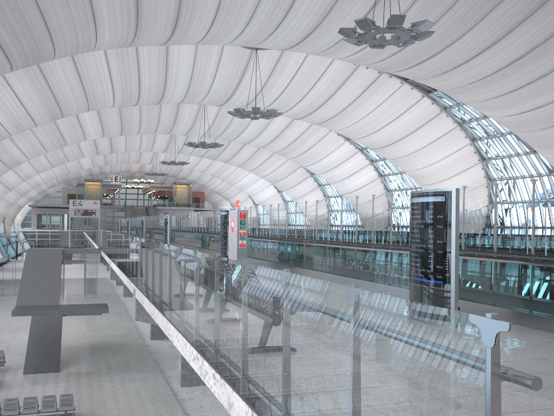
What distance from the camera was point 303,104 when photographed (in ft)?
166

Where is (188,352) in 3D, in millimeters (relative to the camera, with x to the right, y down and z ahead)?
(-1035, 1680, 6818)

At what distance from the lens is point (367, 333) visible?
2.62 metres

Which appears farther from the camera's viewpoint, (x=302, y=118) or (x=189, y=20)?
(x=302, y=118)

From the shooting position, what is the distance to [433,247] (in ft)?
26.8

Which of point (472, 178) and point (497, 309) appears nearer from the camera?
point (497, 309)

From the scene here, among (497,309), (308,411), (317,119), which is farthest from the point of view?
(317,119)

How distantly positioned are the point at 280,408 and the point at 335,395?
0.89 metres

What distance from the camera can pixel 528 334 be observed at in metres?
7.42

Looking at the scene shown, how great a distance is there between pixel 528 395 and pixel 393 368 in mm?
2901

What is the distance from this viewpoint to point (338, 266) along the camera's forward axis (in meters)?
14.1

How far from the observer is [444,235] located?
802 cm

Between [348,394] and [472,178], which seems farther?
[472,178]

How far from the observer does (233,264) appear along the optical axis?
16.0ft

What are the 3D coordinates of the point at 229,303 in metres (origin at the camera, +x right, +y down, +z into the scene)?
(-0.41, 0.81, 4.98)

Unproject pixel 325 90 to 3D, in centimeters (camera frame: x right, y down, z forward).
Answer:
(397, -964, 4842)

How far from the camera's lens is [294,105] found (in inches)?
2007

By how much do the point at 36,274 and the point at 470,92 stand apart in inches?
1112

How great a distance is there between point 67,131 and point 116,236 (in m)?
45.6

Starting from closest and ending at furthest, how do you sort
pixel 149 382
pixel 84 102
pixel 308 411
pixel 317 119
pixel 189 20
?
1. pixel 308 411
2. pixel 149 382
3. pixel 189 20
4. pixel 84 102
5. pixel 317 119

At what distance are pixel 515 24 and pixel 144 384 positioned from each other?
1020 inches

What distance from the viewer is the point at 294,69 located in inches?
1813

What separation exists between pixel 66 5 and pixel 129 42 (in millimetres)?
5853
